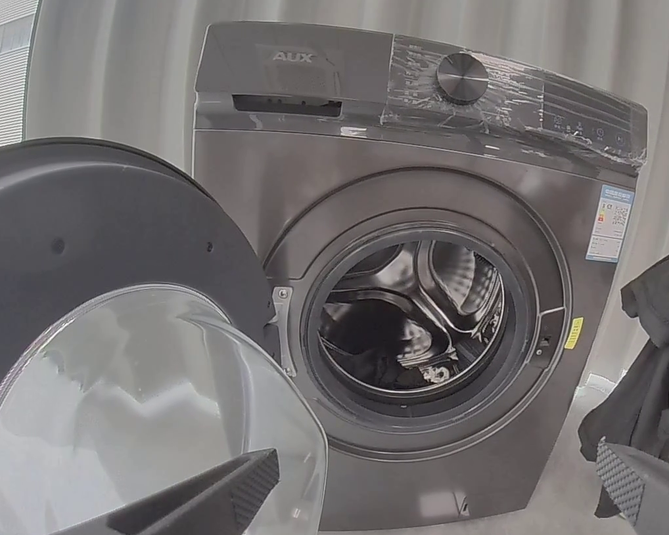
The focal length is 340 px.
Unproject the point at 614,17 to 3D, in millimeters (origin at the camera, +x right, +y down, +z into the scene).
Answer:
(683, -694, 574)

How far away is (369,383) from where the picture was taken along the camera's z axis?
0.650 meters

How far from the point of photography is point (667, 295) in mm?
253

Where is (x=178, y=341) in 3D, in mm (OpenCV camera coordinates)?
(-110, 50, 235)

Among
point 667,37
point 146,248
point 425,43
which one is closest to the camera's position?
point 146,248

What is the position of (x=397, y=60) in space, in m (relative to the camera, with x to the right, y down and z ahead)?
(0.058, -0.227, 0.337)

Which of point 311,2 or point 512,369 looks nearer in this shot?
point 512,369

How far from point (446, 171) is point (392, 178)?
0.065 metres

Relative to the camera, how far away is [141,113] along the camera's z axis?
745 millimetres

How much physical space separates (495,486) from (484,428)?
0.172 meters

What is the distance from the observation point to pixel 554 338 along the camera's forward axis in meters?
0.436

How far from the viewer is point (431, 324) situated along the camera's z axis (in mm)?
759

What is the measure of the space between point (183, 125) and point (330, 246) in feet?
1.825

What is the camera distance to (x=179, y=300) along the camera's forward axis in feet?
0.800

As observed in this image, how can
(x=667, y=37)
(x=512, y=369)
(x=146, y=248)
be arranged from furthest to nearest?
(x=667, y=37) > (x=512, y=369) > (x=146, y=248)

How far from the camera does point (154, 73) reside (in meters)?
0.714

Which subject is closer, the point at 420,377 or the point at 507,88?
the point at 507,88

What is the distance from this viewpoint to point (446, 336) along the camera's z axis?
77.0 cm

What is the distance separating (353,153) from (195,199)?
7.40 inches

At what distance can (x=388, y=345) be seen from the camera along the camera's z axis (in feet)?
2.582

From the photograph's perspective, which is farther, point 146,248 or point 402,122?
point 402,122

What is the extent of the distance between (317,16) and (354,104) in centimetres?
52.0

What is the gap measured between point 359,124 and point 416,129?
0.204 feet
